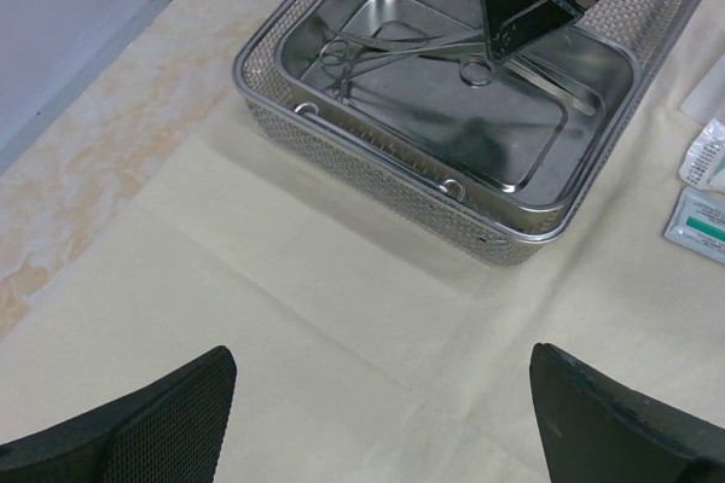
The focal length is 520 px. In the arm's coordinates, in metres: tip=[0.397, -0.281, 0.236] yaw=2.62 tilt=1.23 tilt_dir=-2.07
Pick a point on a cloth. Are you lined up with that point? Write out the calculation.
Cloth: pixel (382, 482)
Where the gripper would land if it went straight down: (396, 430)
Offset right in the image ≈ -0.009 m
Offset up in the image ≈ -0.033 m
Image right, in the arm's axes = (cos(yaw), sin(yaw)) = (cos(2.62), sin(2.62)) = (-0.867, 0.498)
Image up, in the arm's axes = (-sin(yaw), cos(yaw)) = (-0.498, -0.867)
Move = offset right × image right + offset up × image up = -0.009 × (-0.867, 0.498) + (-0.033) × (-0.498, -0.867) = (0.024, 0.024) m
Goal = tip + move = (0.397, -0.281) + (0.024, 0.024) = (0.421, -0.257) m
Length of the move = √(0.024² + 0.024²) = 0.034 m
Lined up (within 0.02 m)? 0.034 ≥ 0.02, so no
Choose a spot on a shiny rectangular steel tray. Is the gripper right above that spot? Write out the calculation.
Shiny rectangular steel tray: pixel (642, 24)
Where the gripper would land if it went straight down: (396, 430)
Offset right in the image ≈ 0.212 m
Offset up in the image ≈ 0.338 m
Image right, in the arm's axes = (cos(yaw), sin(yaw)) = (cos(2.62), sin(2.62)) = (-0.867, 0.498)
Image up, in the arm's axes = (-sin(yaw), cos(yaw)) = (-0.498, -0.867)
Move = offset right × image right + offset up × image up = 0.212 × (-0.867, 0.498) + 0.338 × (-0.498, -0.867) = (-0.352, -0.187) m
Goal = tip + move = (0.397, -0.281) + (-0.352, -0.187) = (0.045, -0.468) m
Length of the move = √((-0.352)² + (-0.187)²) = 0.399 m
Lined up (within 0.02 m)? 0.399 ≥ 0.02, so no
